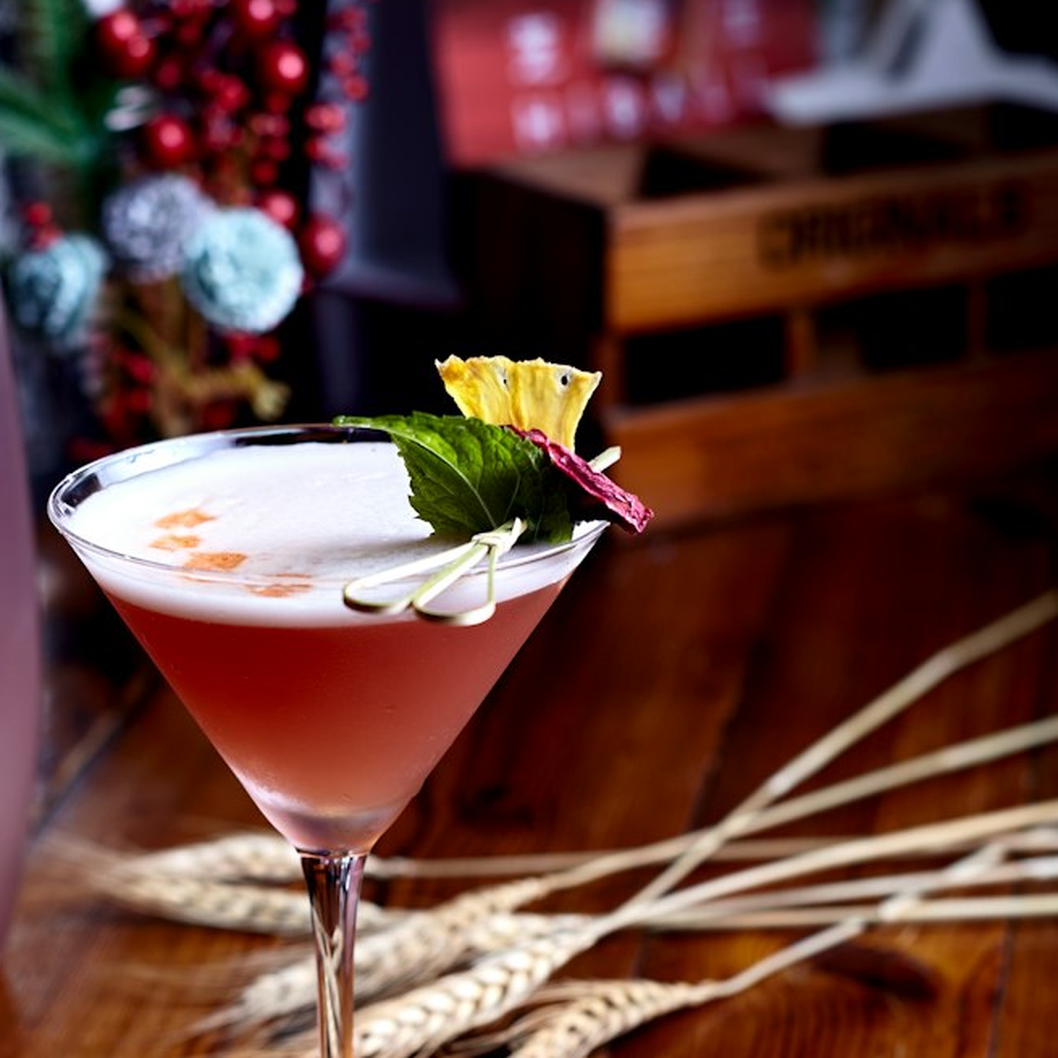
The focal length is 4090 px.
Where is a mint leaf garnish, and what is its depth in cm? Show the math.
Position in the image: (475, 475)
Edges: (340, 415), (575, 519)
Apparent span = √((575 − 340)² + (519 − 415)²) = 257 px
Actual span ≈ 4.7 cm
Depth = focal length × actual span / apparent span = 4090 × 4.7 / 257 = 74.8 cm
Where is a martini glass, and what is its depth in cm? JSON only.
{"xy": [325, 766], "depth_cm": 78.8}
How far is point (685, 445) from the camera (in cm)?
126.5
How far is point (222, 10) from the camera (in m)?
1.10
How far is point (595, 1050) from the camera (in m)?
0.93
